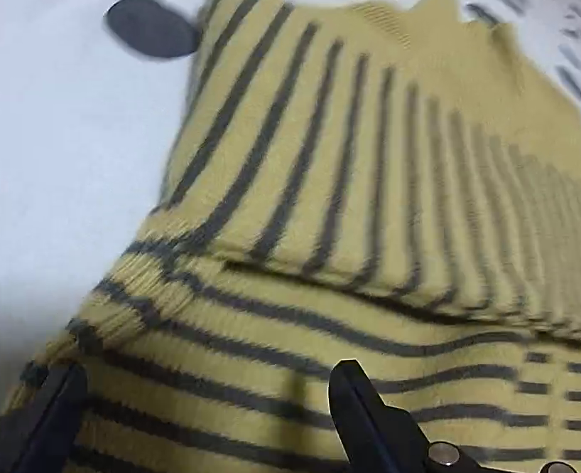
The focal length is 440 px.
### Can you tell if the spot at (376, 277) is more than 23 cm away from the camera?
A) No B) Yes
A

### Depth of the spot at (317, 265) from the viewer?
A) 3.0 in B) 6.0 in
B

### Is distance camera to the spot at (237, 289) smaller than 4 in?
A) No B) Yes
A

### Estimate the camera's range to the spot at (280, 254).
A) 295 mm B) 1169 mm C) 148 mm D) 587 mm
C

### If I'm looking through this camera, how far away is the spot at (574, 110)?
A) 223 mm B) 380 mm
B

